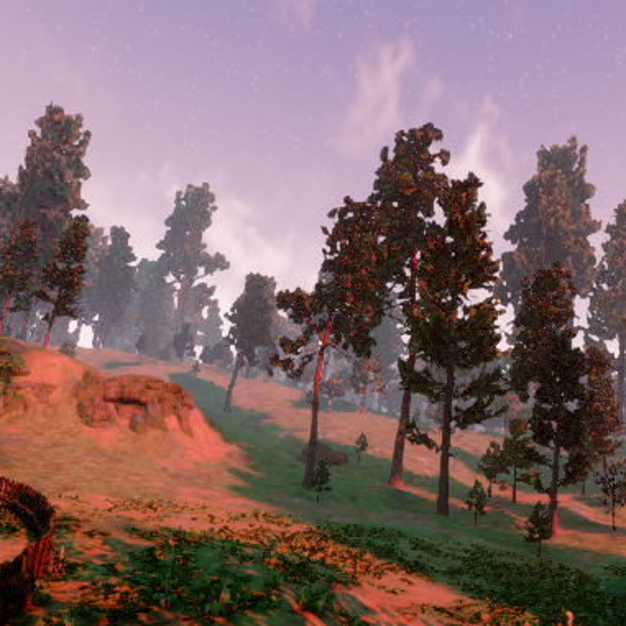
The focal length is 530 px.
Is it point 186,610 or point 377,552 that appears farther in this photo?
point 377,552

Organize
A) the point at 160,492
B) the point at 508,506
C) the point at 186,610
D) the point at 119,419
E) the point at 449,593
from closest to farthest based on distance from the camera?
the point at 186,610 → the point at 449,593 → the point at 160,492 → the point at 508,506 → the point at 119,419

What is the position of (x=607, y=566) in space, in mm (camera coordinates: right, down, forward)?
(18675, 16067, 31100)

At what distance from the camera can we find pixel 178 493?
3905 cm

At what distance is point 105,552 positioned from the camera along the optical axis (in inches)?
591

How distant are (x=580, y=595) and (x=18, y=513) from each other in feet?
74.0

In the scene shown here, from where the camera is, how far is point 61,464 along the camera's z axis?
1631 inches

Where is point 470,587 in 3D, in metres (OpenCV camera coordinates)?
(6.73, 11.68, 21.09)

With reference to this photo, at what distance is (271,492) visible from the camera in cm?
4549

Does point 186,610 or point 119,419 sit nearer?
point 186,610

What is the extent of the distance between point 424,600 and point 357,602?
14.9 feet

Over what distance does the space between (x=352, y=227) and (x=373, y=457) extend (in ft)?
102

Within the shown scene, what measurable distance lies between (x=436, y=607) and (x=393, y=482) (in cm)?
3957

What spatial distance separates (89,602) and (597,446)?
207 feet

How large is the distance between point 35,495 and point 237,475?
33.0m

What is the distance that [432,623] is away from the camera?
14955 millimetres

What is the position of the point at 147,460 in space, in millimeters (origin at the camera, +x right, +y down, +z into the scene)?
(-14716, 13421, 47098)

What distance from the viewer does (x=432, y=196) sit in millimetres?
61329

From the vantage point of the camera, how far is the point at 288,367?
53907 mm

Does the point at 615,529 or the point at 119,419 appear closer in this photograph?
the point at 615,529

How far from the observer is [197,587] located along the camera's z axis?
11.5m

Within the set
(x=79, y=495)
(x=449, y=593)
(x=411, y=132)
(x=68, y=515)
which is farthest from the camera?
(x=411, y=132)

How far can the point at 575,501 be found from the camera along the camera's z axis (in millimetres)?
54913
